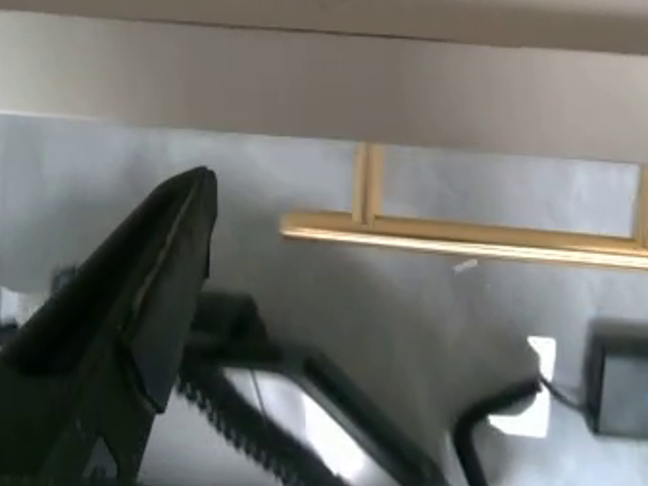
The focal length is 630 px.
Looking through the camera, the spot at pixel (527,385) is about 65.6cm away.
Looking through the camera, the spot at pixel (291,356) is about 45.6cm away.
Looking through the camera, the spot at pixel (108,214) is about 70.8cm away.
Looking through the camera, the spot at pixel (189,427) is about 44.1cm away.
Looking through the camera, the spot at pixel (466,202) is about 64.4cm away.
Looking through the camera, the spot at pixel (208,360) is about 44.9cm away.
